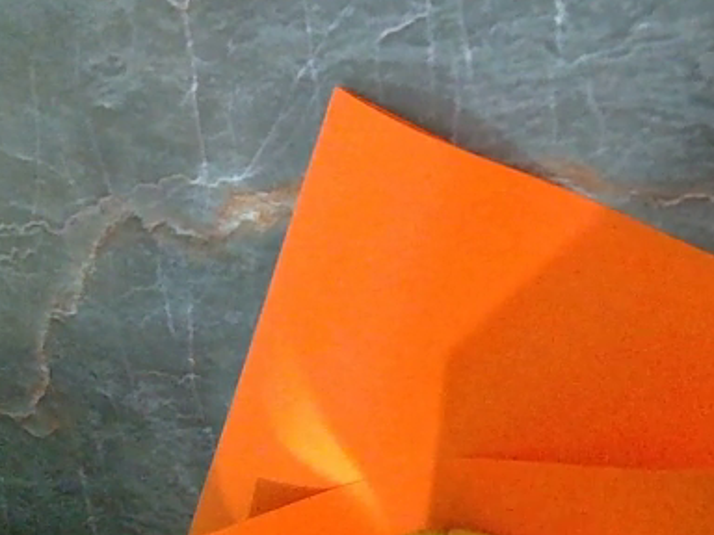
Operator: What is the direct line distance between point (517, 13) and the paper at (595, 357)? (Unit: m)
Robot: Somewhere around 0.038 m.
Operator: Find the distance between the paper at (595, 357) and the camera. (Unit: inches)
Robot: The depth is 3.0 in.
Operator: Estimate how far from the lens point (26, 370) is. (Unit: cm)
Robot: 13.1 cm.
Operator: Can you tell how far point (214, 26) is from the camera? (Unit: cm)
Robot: Somewhere near 9.9 cm.
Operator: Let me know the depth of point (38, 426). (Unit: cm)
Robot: It's about 13.2 cm away.
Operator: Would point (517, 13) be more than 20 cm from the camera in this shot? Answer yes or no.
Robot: No.
